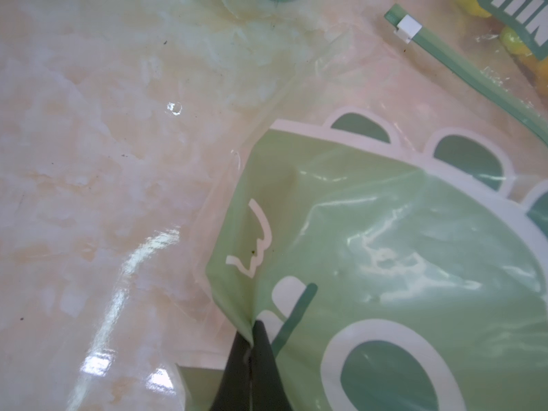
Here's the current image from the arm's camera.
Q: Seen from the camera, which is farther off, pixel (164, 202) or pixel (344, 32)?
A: Pixel (344, 32), I'd say.
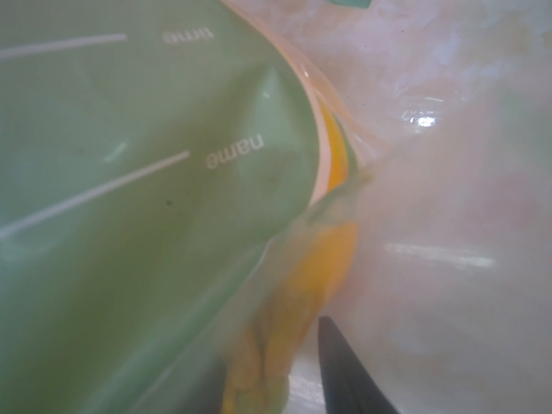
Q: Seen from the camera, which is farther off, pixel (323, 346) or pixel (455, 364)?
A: Pixel (455, 364), I'd say.
